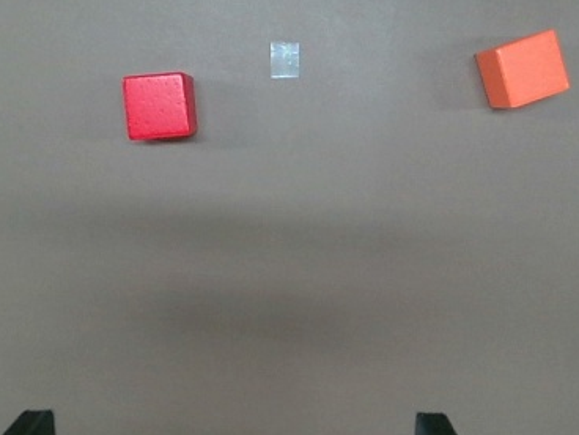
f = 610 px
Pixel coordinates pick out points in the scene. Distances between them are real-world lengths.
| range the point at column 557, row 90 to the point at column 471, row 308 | 8.0 inches |
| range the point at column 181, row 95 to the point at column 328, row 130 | 5.2 inches |
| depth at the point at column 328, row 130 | 20.7 inches |
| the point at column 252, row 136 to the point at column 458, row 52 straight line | 7.5 inches |
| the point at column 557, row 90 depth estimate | 18.9 inches |
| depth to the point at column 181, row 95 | 18.4 inches |
